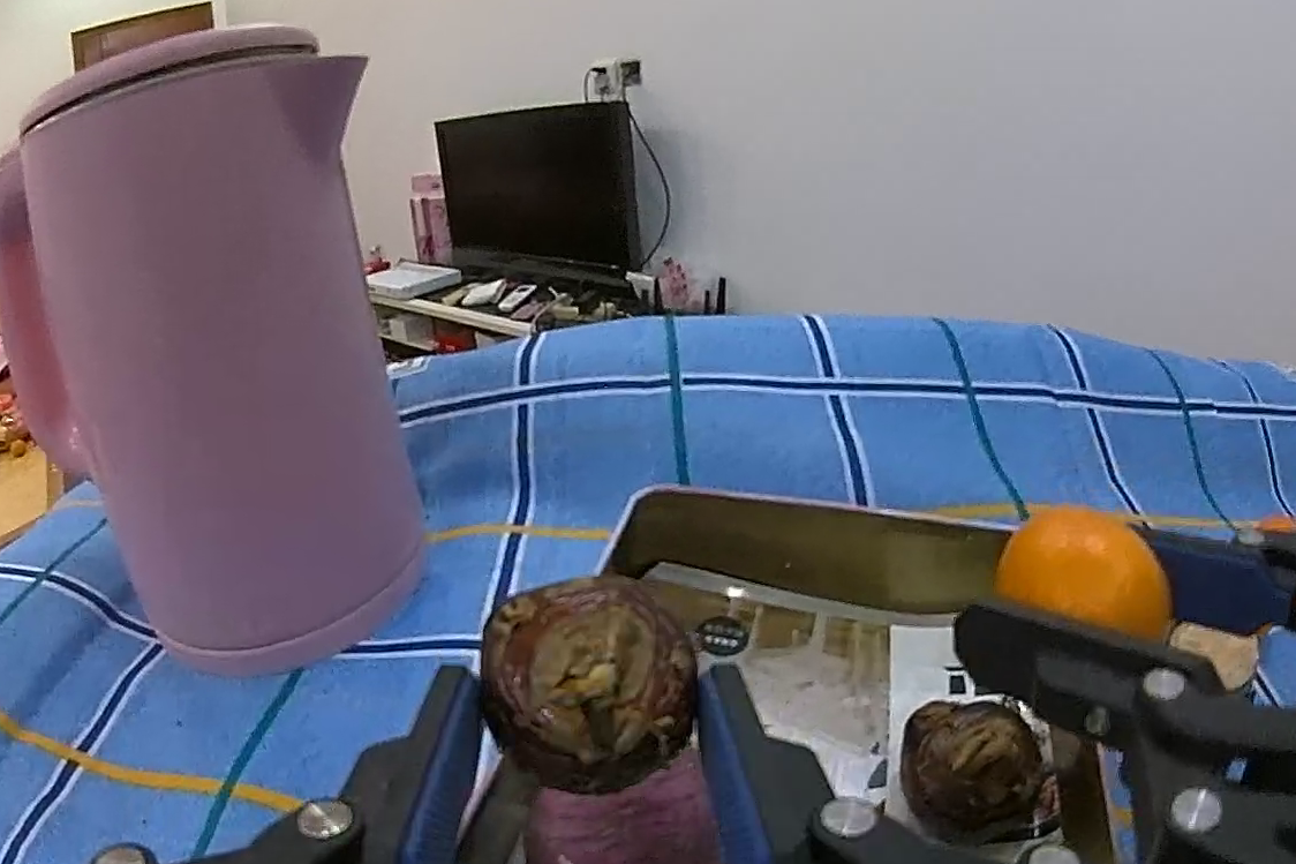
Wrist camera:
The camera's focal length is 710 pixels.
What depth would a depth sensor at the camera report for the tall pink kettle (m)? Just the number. 0.176
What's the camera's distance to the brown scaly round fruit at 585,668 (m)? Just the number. 0.112
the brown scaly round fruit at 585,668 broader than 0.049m No
